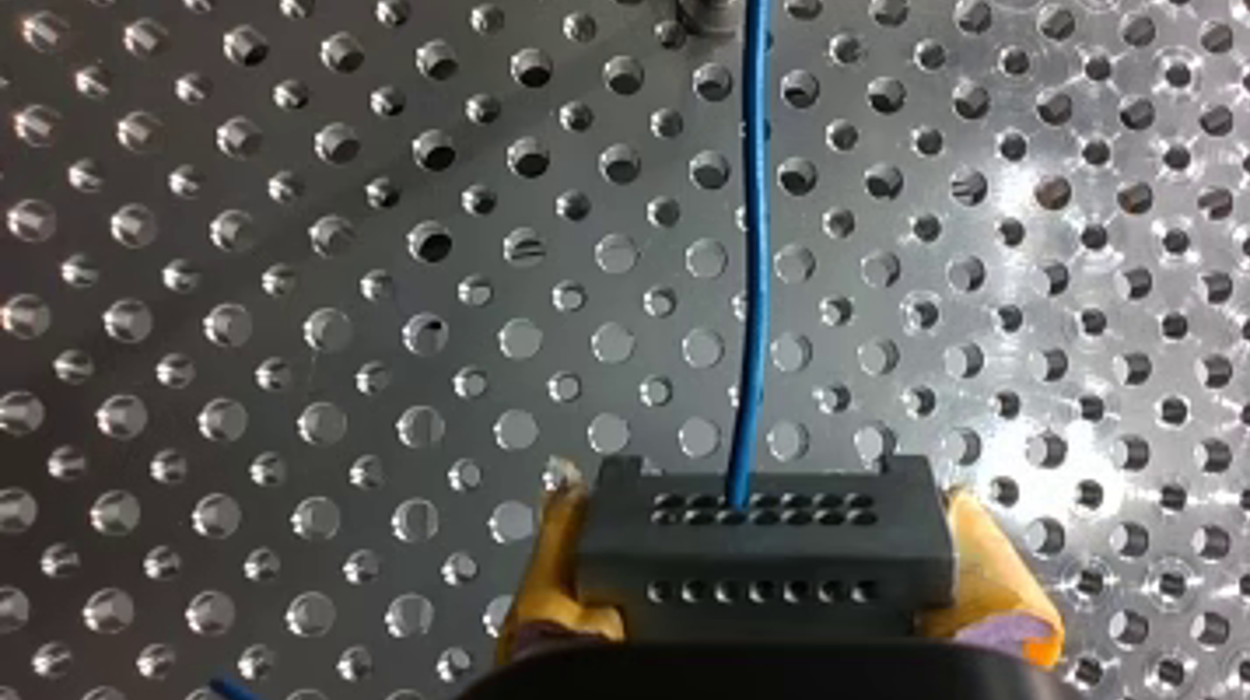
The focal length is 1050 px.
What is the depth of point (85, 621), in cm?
21.7
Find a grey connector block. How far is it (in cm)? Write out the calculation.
Position in the image: (821, 565)
Endpoints: (578, 551), (950, 546)
Size in the image = √((950 − 578)² + (551 − 546)²) = 372 px
Real size ≈ 4.1 cm
Depth = focal length × real size ÷ size in the image = 1050 × 4.1 ÷ 372 = 11.6 cm
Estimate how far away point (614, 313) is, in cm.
23.3
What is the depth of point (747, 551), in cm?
11.6
